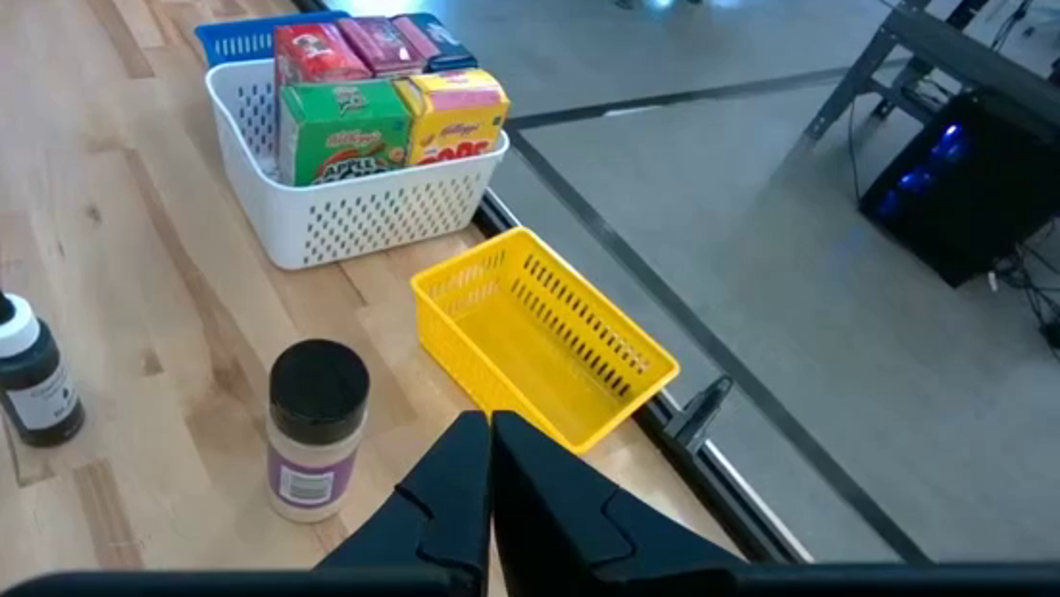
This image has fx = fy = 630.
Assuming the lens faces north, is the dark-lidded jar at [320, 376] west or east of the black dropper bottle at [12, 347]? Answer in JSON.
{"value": "east"}
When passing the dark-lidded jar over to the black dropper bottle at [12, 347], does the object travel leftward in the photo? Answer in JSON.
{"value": "yes"}
